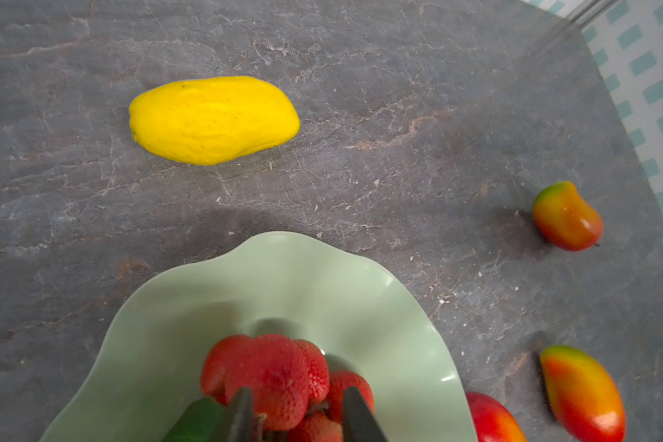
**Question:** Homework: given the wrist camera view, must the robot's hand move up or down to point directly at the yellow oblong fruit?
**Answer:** up

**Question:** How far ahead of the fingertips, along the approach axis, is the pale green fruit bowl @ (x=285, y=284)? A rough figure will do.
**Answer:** 90 millimetres

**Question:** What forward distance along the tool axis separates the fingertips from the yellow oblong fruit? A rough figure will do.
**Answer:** 146 millimetres

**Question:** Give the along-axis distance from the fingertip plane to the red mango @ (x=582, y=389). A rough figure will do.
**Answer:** 107 millimetres

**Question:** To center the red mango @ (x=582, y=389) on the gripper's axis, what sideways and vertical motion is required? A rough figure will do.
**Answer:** right by 262 millimetres and down by 137 millimetres

